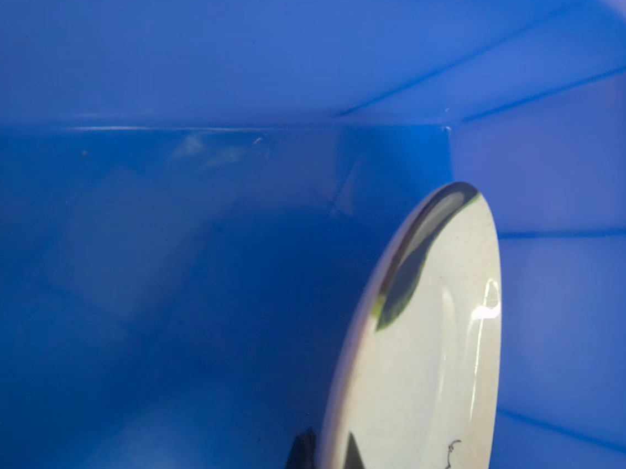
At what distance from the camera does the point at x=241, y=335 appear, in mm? 125 mm
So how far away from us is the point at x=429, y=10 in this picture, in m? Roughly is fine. 0.07 m
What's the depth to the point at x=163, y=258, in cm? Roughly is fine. 11 cm
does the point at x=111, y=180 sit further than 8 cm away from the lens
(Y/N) Y
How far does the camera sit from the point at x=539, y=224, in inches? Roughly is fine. 7 in
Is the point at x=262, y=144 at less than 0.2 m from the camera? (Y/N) Y
